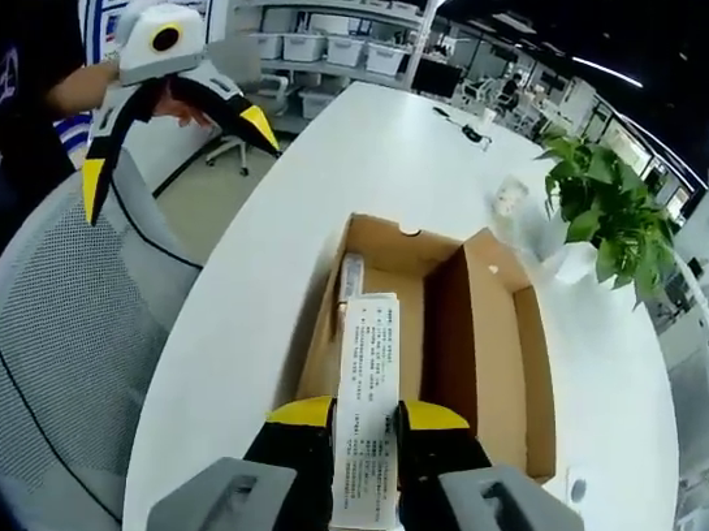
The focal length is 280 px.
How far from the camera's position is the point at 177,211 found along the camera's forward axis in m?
1.437

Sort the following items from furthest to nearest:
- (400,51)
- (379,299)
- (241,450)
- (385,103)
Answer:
(400,51) > (385,103) > (241,450) > (379,299)

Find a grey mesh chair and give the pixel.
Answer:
(55, 328)

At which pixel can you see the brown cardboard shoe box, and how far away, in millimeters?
(492, 339), 277 millimeters

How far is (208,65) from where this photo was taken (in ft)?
0.629

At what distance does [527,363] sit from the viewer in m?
0.313

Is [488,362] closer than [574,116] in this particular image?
Yes

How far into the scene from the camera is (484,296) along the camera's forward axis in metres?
0.308

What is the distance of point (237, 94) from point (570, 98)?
22.559 feet

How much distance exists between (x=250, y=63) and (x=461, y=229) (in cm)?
200.0

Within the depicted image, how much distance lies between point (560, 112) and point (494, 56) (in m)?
1.883

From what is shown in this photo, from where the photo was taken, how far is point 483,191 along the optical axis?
2.121 feet

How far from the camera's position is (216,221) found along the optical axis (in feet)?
4.758

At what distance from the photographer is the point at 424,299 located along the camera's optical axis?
0.379m

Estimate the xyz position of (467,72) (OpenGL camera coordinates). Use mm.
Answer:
(2423, 4301, -4578)

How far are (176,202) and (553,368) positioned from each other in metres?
1.966

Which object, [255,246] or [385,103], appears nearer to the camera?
[255,246]

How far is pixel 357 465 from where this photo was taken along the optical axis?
0.089 metres

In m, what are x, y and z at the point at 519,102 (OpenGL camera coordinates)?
(3.479, 3.553, -4.336)

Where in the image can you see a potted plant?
(610, 210)
